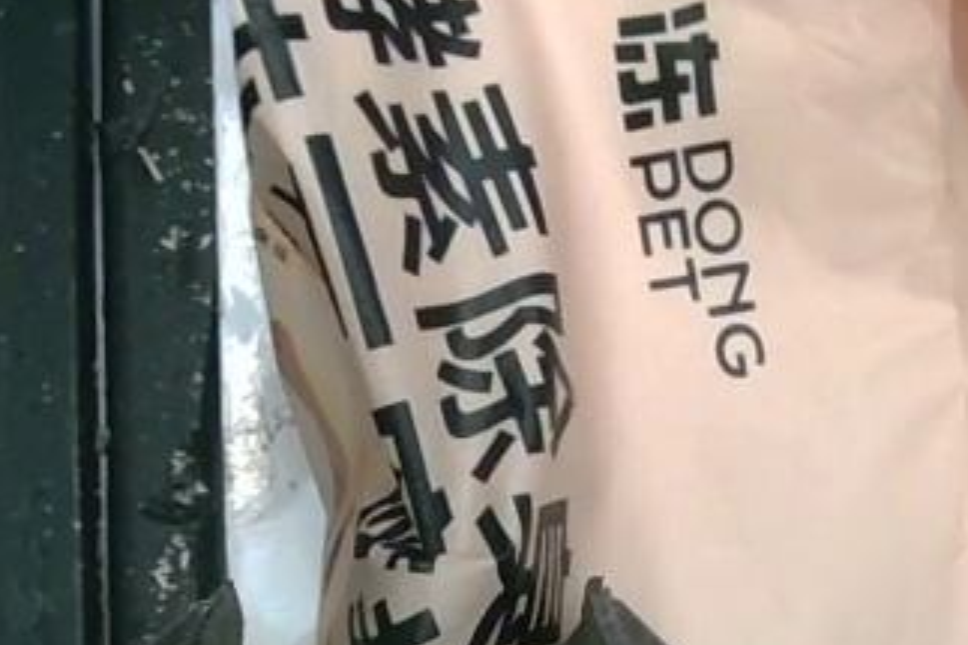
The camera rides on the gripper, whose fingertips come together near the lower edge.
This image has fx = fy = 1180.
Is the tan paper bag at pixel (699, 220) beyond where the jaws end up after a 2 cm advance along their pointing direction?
yes
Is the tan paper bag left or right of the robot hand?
right
